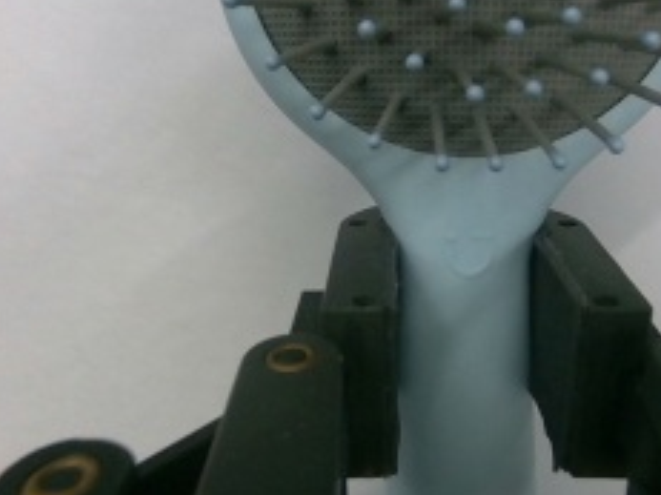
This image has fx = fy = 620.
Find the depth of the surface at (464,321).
Maybe 0.087 m.
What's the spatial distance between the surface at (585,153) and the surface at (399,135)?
Straight line: 0.025 m.
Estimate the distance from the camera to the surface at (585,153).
Maybe 0.080 m.
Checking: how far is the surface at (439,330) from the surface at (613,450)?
0.028 m
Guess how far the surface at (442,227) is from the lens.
Around 0.086 m.
